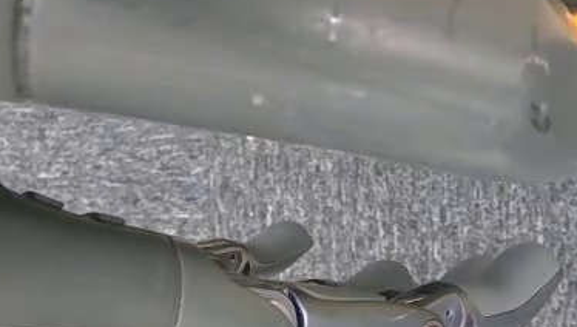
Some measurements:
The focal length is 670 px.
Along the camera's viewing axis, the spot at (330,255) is 746 millimetres out.
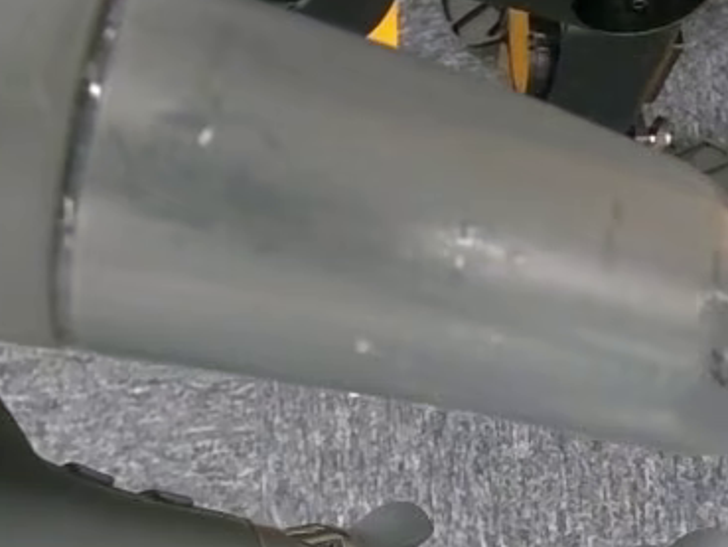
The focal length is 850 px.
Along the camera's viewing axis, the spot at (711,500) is 598 millimetres out.
